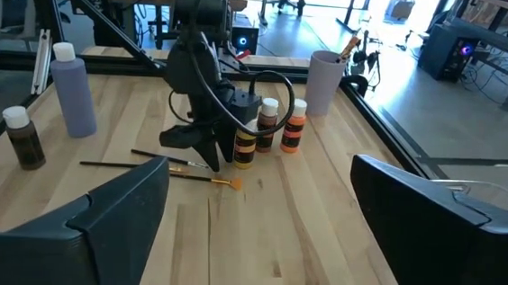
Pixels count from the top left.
1. To swap the places of the purple bottle near (68, 66) and the orange bottle near (294, 126), which way in the image must the purple bottle near (68, 66) move, left or right?
Options: left | right
right
2. Ignoring the half of the frame that the purple bottle near (68, 66) is missing from, which half remains to look at, left or right?
Options: left | right
left
